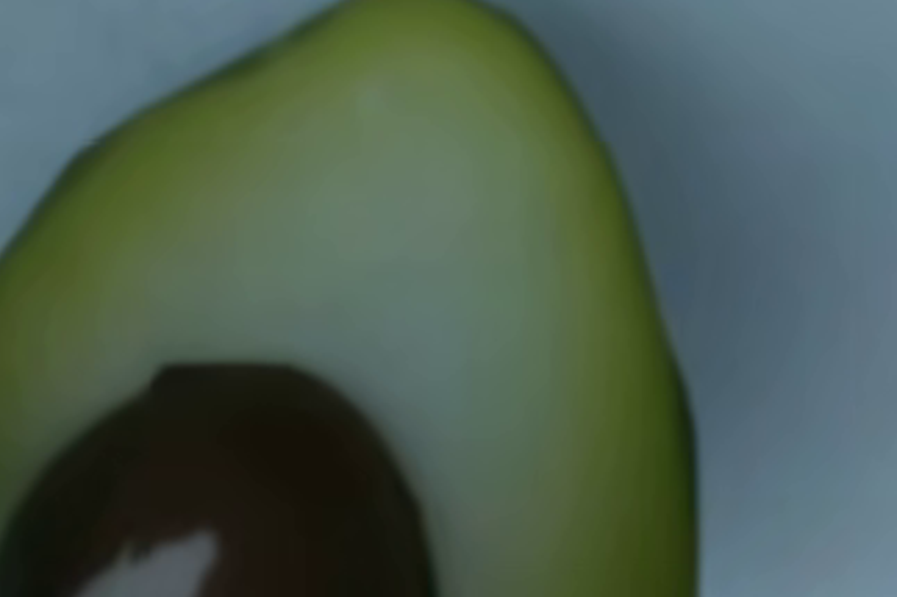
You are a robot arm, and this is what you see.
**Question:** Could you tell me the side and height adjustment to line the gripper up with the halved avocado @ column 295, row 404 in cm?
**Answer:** 0.7 to the left; 0.5 up

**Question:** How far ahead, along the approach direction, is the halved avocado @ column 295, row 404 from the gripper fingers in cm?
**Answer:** 0.9

